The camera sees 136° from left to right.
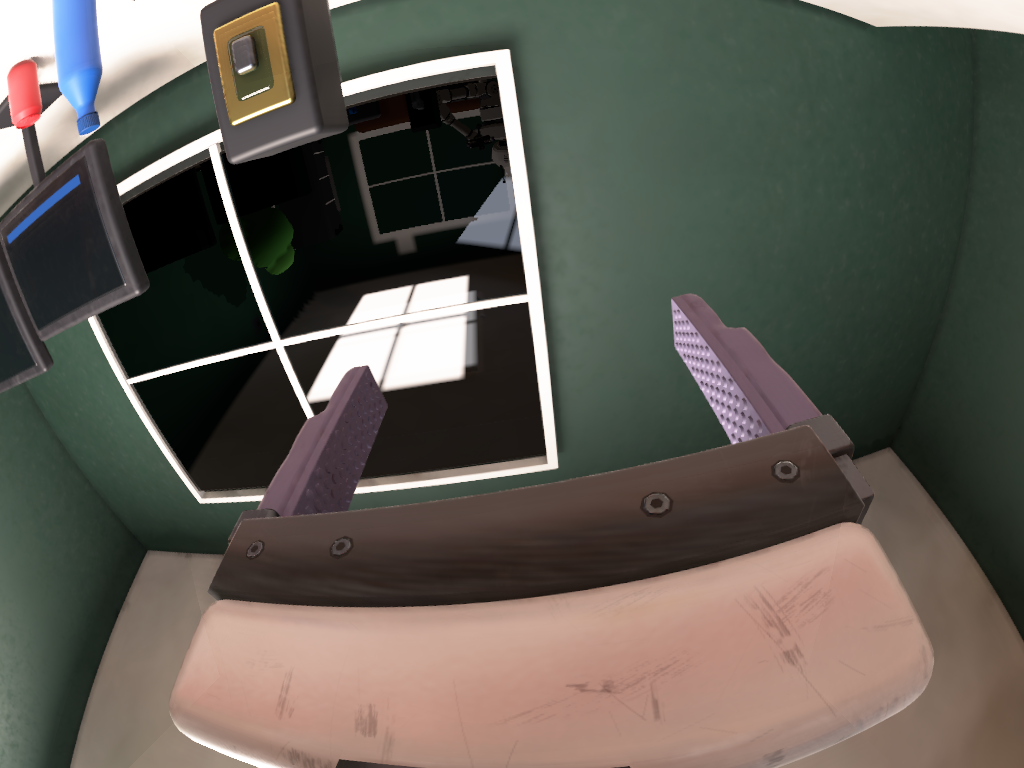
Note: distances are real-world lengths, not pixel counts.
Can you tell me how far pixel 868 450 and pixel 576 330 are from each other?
6.959ft

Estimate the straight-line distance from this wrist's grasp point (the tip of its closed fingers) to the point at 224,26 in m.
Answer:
0.466

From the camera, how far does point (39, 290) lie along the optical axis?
1.801ft

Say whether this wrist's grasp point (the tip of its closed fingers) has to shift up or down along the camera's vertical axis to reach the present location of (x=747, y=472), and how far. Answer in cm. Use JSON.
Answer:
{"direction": "down", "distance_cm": 2.4}

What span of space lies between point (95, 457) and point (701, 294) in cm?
309.2

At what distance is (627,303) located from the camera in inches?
54.29

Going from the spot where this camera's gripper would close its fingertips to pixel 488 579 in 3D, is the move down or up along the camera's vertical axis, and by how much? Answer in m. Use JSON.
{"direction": "down", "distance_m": 0.037}

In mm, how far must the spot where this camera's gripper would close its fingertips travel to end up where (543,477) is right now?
1707

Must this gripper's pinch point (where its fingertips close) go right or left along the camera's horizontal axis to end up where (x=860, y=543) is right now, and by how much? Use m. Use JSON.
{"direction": "right", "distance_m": 0.042}

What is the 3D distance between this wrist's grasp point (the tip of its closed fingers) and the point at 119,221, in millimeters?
899

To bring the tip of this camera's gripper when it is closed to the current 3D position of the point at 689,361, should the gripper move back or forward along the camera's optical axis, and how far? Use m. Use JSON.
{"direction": "back", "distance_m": 0.021}

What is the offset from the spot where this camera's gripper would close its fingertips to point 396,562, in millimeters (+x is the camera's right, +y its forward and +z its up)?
(-20, -92, -38)

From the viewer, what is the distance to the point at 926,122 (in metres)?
0.945

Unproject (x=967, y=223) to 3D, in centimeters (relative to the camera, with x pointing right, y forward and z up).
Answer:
(223.2, 115.4, 78.7)

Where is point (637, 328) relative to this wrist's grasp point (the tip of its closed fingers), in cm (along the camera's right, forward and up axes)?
(42.8, 128.2, 18.0)

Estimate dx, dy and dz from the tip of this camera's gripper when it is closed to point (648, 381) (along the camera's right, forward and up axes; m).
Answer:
(0.508, 1.411, -0.001)

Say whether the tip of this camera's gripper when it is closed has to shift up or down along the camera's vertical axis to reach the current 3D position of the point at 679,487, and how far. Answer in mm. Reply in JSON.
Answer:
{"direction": "down", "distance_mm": 26}

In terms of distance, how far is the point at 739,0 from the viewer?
80.5 centimetres

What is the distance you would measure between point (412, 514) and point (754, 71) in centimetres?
152.2

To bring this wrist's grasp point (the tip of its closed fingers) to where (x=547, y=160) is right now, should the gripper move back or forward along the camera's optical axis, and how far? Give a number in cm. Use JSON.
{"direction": "forward", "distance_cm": 95.6}
